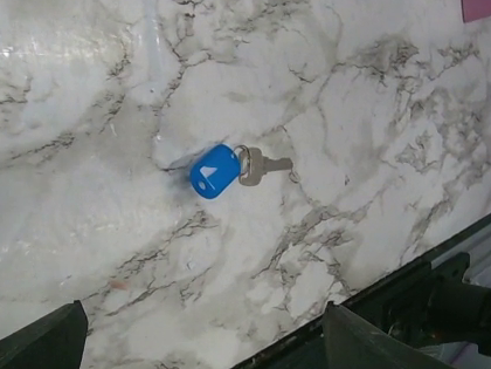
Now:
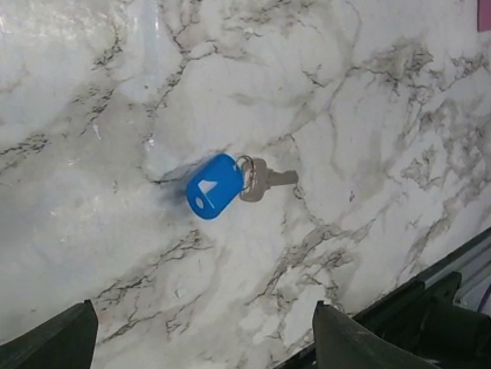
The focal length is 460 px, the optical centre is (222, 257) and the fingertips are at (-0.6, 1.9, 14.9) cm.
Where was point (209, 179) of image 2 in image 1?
[210, 166]
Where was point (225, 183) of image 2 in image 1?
[223, 169]
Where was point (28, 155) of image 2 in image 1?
[60, 150]
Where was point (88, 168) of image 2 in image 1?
[107, 159]
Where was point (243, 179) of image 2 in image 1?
[241, 166]
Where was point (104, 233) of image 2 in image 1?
[123, 213]
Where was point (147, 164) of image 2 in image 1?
[156, 155]
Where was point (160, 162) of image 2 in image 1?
[167, 153]
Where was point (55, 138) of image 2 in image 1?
[80, 136]
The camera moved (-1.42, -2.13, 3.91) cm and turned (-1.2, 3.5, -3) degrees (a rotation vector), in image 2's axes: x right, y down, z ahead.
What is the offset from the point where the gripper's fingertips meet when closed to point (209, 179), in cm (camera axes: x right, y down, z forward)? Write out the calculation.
In image 1: (210, 166)
Lens distortion: small
Corrected for the turn = (210, 166) rotated by (1.2, -3.5, 3) degrees = (187, 154)
Parallax in y = 154 - 179 = -25 px
Pixels from centre = 154 - 257 = -103 px
Depth = (focal length × move down - pixels from centre × move ahead) / parallax = (460 × (-2.13) - (-103) × 3.91) / (-25) = (-979.8 - (-402.73)) / (-25) = -577.07 / (-25) = 23.1 cm
Right of the camera = (x - centre x) × depth / focal length = (209 - 222) × 23.1 / 460 = -0.7 cm
Down from the camera = (y - centre y) × depth / focal length = (179 - 257) × 23.1 / 460 = -3.9 cm
Offset = (right, down, depth) - fingertips = (-0.7, -3.9, 23.1) - (-0.6, 1.9, 14.9) = (-0.1, -5.8, 8.2) cm
Between the fingers? no
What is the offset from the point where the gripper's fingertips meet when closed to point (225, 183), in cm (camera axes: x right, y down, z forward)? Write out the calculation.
In image 1: (223, 169)
Lens distortion: small
Corrected for the turn = (223, 169) rotated by (1.2, -3.5, 3) degrees = (200, 158)
Parallax in x = 200 - 225 = -25 px
Pixels from centre = 200 - 222 = -22 px
Depth = (focal length × move right - pixels from centre × move ahead) / parallax = (460 × (-1.42) - (-22) × 3.91) / (-25) = (-653.2 - (-86.02)) / (-25) = -567.18 / (-25) = 22.7 cm
Right of the camera = (x - centre x) × depth / focal length = (225 - 222) × 22.7 / 460 = 0.1 cm
Down from the camera = (y - centre y) × depth / focal length = (183 - 257) × 22.7 / 460 = -3.7 cm
Offset = (right, down, depth) - fingertips = (0.1, -3.7, 22.7) - (-0.6, 1.9, 14.9) = (0.7, -5.6, 7.8) cm
Between the fingers? no
